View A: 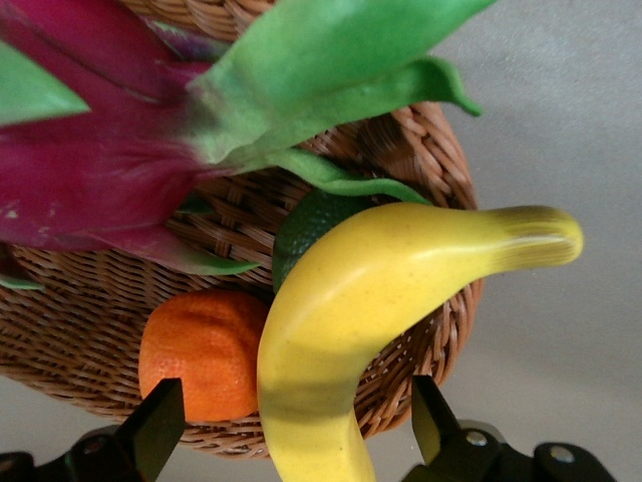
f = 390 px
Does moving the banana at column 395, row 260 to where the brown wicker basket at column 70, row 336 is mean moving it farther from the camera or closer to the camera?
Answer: farther
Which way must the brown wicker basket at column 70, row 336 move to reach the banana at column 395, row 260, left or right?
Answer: right
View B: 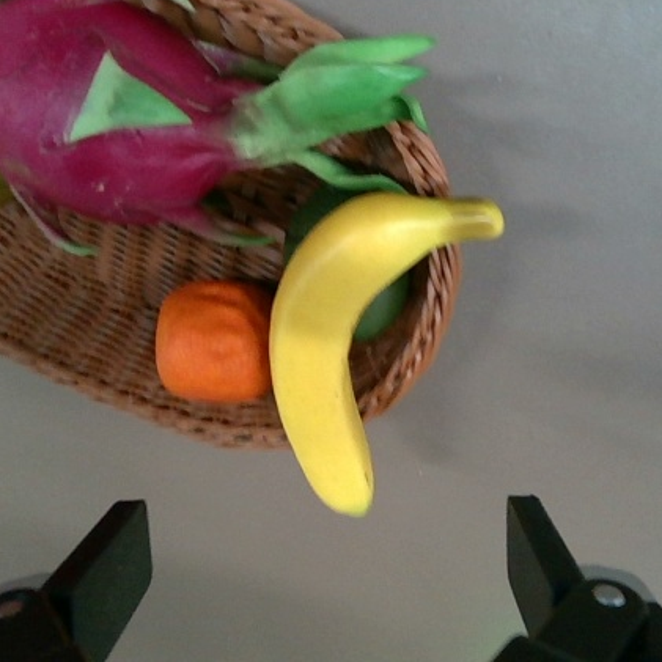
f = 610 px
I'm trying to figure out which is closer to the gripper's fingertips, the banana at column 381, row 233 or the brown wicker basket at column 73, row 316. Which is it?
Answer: banana
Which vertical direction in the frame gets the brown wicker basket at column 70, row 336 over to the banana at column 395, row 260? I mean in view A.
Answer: up
